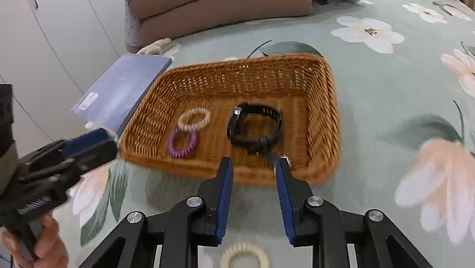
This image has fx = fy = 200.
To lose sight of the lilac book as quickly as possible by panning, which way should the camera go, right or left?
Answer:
right
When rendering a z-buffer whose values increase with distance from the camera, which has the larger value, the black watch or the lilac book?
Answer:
the lilac book
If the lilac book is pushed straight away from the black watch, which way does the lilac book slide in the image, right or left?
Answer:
left
